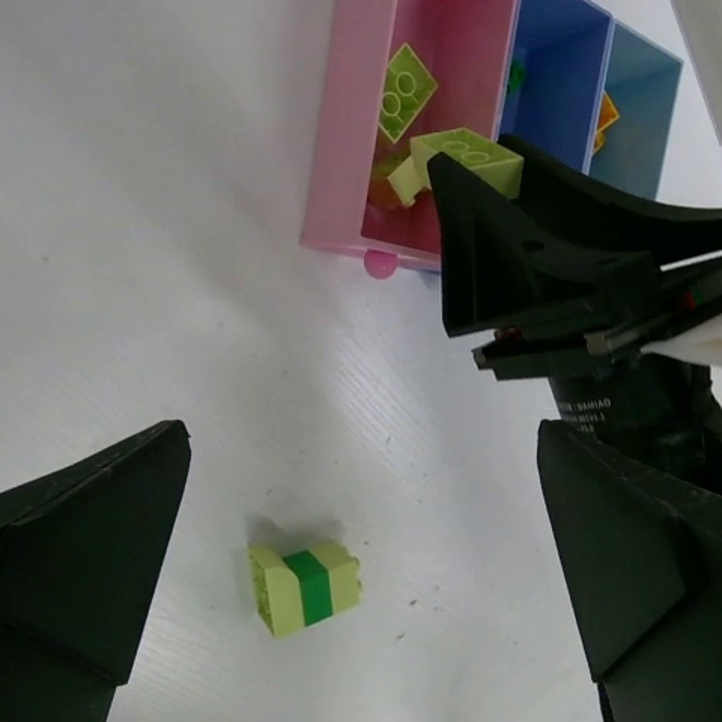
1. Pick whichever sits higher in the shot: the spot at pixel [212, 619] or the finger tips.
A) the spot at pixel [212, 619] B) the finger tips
B) the finger tips
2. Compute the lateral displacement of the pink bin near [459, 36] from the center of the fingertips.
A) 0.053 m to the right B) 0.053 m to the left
A) 0.053 m to the right
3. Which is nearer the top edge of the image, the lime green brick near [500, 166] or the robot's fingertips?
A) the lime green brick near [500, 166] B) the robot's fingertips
A) the lime green brick near [500, 166]
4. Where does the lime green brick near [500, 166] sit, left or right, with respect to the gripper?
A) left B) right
B) right
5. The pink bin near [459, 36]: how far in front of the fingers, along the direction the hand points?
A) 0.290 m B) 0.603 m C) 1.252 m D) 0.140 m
A) 0.290 m
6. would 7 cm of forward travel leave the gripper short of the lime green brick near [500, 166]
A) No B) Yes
B) Yes
